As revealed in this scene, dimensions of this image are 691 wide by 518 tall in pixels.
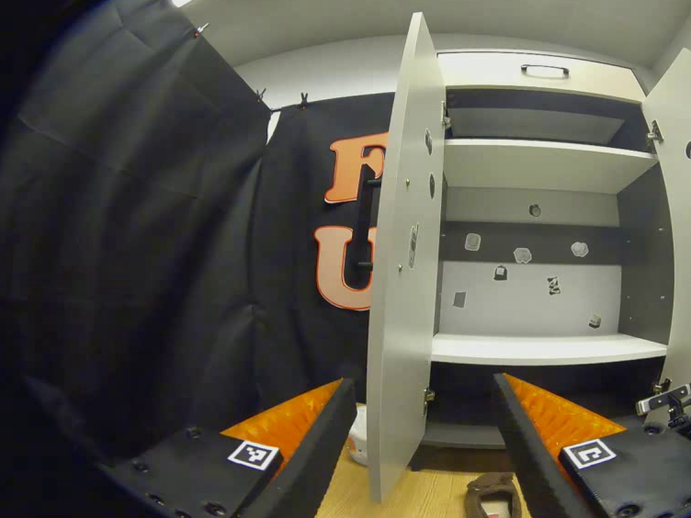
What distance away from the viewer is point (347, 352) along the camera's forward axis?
3.537ft

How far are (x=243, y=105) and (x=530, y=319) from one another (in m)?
1.367

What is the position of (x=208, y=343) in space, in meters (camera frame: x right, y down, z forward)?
(-0.502, 0.332, 0.927)

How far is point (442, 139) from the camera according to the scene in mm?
508

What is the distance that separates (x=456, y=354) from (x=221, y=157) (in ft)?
3.397

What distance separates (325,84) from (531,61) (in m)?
1.175

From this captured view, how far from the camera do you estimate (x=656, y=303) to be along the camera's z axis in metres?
0.345

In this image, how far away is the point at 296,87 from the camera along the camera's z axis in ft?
4.656

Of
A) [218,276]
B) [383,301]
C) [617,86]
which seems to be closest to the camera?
[383,301]

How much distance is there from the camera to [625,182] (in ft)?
1.518

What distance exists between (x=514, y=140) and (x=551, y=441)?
593 millimetres

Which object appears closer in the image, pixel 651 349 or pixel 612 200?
pixel 651 349

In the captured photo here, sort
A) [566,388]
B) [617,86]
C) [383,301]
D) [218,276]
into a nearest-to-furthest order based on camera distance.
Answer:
[383,301] → [617,86] → [566,388] → [218,276]

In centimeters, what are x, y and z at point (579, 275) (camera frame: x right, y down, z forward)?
(62.2, 6.2, 61.1)

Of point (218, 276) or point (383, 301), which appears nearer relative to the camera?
point (383, 301)

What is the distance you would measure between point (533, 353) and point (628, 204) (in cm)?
53.3

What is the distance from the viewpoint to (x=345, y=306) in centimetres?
108.2

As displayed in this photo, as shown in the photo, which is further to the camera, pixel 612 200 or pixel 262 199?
pixel 262 199

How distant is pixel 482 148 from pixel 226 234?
2.981 ft

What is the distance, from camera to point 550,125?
563 millimetres

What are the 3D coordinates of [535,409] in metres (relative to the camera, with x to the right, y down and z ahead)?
(0.075, 0.076, 0.091)

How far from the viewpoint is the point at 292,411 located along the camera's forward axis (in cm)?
11.5

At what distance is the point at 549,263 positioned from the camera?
2.143 ft
